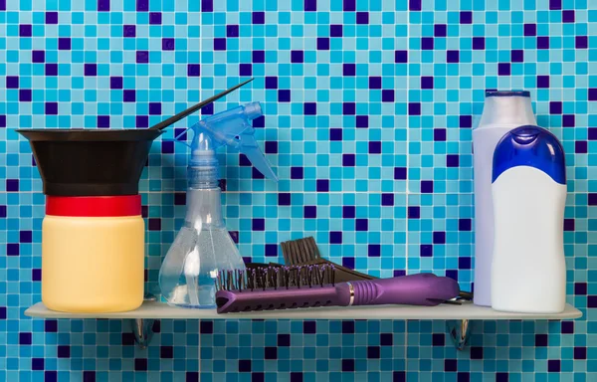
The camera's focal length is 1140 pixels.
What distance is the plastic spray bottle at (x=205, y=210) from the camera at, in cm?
110.4 cm
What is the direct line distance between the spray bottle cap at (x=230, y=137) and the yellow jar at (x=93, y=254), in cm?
17.9 cm
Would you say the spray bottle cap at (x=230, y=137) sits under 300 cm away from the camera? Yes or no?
yes
